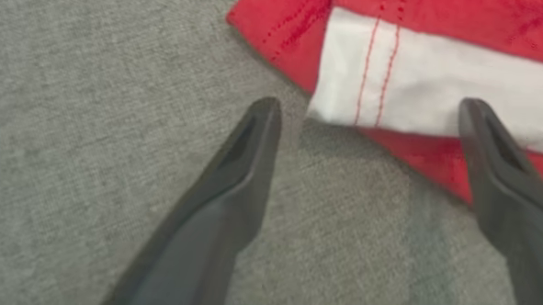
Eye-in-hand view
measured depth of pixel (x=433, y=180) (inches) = 5
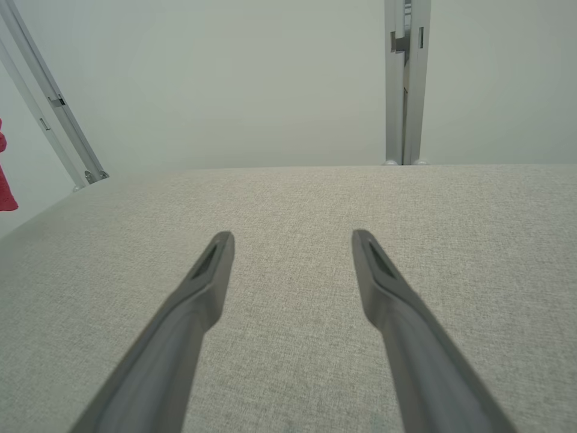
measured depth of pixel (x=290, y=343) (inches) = 8
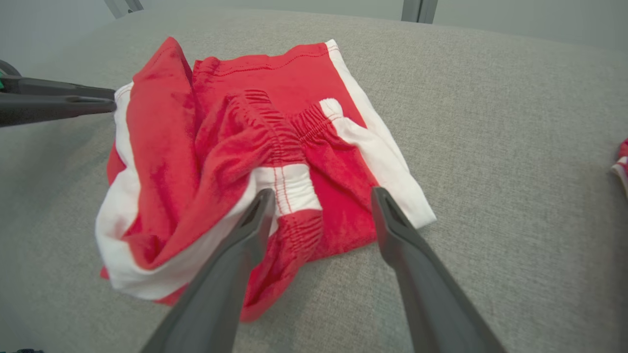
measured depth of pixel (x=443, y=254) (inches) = 5
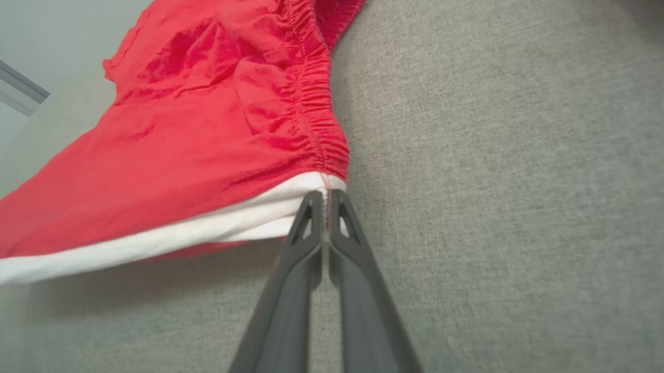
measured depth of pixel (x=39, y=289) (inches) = 9
